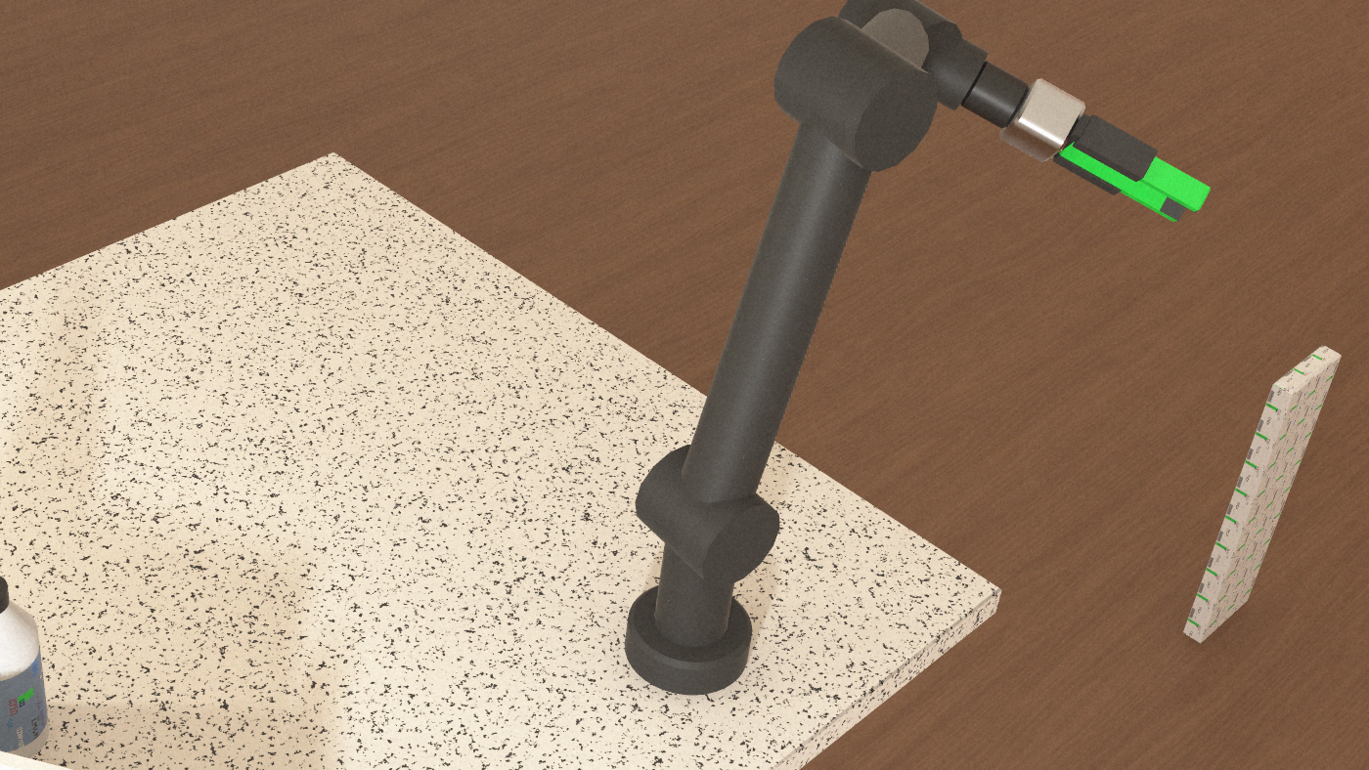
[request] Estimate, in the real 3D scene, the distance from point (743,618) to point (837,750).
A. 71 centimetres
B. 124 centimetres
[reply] B. 124 centimetres
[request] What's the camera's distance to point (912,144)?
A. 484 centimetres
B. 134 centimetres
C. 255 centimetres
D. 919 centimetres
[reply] B. 134 centimetres
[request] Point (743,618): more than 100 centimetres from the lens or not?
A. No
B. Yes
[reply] B. Yes
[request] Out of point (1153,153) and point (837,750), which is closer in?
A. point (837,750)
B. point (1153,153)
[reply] B. point (1153,153)
